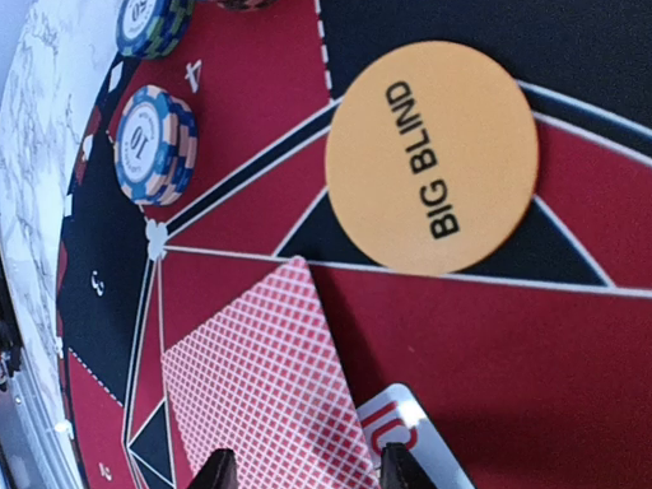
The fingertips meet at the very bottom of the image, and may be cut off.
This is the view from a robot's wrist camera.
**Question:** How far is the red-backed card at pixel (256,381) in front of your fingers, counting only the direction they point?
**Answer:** About 3.1 centimeters, forward only.

